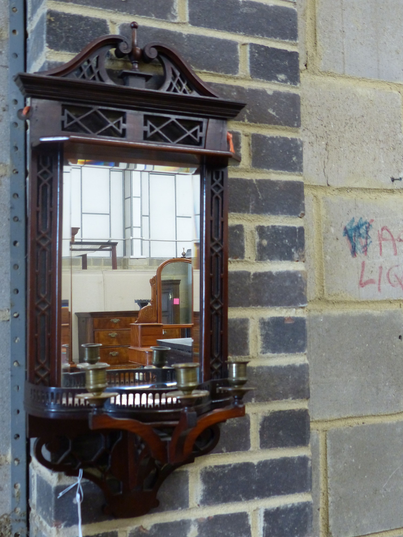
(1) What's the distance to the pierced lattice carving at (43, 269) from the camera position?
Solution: Approximately 122.0 centimetres.
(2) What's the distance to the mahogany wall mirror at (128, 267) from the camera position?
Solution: Approximately 129.3 centimetres.
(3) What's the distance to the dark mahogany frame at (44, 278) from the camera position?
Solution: Approximately 122.2 centimetres.
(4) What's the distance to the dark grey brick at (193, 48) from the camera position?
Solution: Approximately 136.2 centimetres.
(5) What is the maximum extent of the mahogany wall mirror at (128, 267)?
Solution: Approximately 75.8 centimetres.
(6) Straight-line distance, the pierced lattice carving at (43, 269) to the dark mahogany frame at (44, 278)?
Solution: Approximately 1.4 centimetres.
